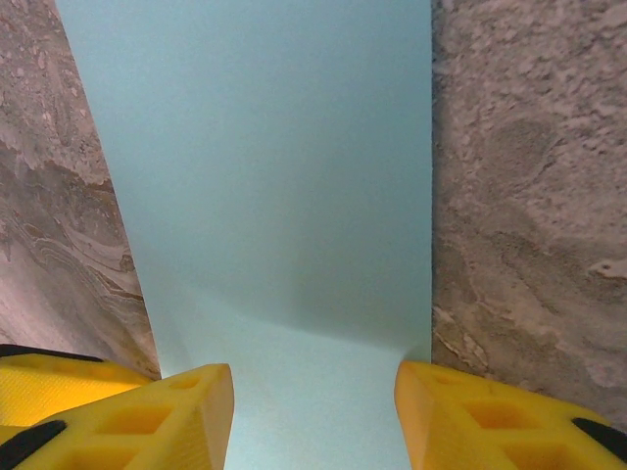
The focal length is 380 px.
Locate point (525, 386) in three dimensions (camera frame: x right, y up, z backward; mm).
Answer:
(44, -31, -78)

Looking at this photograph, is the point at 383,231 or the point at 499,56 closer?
the point at 499,56

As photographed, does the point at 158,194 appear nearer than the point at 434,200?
No

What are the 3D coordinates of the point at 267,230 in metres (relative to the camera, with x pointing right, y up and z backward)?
(-0.012, 0.001, -0.100)

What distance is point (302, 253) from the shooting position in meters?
0.096

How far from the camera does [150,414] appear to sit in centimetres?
7.1

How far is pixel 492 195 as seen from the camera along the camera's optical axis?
7.0 centimetres

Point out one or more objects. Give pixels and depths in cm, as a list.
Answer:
- paper (265, 176): 9.5 cm

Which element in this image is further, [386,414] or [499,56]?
[386,414]

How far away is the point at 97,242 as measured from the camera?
14.5 centimetres

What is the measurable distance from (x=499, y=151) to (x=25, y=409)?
0.168 m

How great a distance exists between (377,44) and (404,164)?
0.91 inches

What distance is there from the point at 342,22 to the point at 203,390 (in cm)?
7.7

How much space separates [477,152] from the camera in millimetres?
69

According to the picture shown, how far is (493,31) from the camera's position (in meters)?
0.063

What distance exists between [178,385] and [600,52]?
0.094m

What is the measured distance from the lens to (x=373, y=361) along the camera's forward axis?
96 mm

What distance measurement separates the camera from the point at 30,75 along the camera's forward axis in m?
0.133
